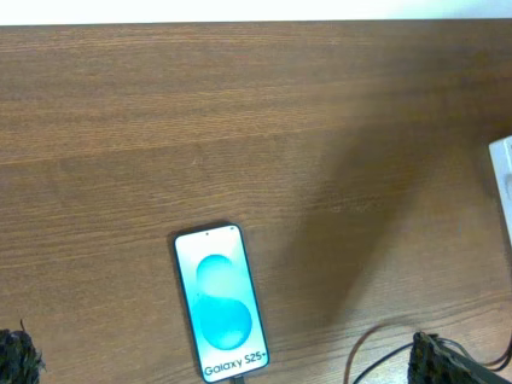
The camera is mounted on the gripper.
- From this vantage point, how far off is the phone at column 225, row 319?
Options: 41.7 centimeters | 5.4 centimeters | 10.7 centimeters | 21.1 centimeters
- 41.7 centimeters
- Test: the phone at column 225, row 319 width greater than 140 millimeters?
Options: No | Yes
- No
